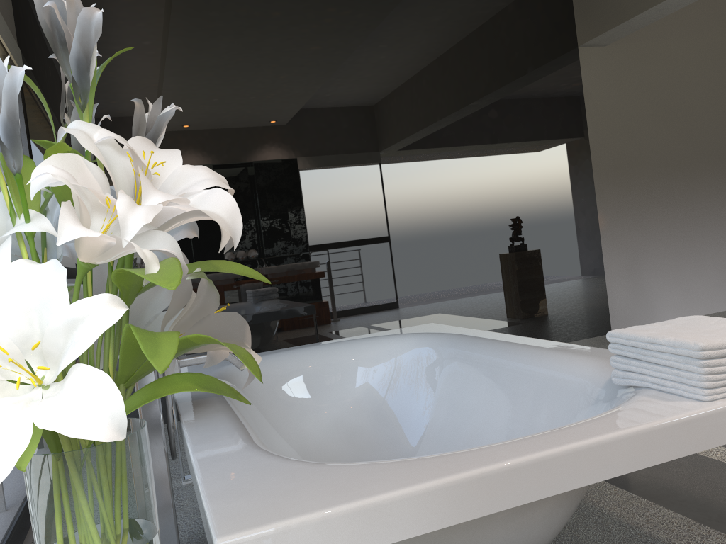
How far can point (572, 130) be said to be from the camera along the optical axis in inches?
196

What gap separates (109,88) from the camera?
3844mm

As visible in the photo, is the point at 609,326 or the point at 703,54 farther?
the point at 703,54

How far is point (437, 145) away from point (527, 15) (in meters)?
1.32

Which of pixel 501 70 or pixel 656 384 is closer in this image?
pixel 656 384

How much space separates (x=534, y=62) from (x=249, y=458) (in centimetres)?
433

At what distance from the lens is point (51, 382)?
63cm

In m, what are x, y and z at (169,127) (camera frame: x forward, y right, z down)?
(3.96, -1.22, -0.87)

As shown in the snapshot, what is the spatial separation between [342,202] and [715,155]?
3.44 m

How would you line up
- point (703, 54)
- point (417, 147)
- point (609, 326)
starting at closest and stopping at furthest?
point (417, 147), point (609, 326), point (703, 54)

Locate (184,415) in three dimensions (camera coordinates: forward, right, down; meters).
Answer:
(1.85, -0.52, 0.44)

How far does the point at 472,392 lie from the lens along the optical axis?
2.44 metres

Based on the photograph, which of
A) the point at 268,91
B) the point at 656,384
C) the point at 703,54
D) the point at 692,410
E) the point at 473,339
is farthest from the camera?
the point at 703,54

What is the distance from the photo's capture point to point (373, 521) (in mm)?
1052

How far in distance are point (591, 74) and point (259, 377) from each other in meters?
5.04

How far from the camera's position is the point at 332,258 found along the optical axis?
14.1 ft

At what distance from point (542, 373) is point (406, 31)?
320 cm

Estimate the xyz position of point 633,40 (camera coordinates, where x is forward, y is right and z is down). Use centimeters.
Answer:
(519, 223, -186)

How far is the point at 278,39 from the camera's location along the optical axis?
420cm

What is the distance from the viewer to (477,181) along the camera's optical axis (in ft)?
15.4

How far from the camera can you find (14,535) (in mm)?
2223

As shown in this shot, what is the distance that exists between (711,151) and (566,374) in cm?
445

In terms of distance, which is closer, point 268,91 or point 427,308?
point 268,91
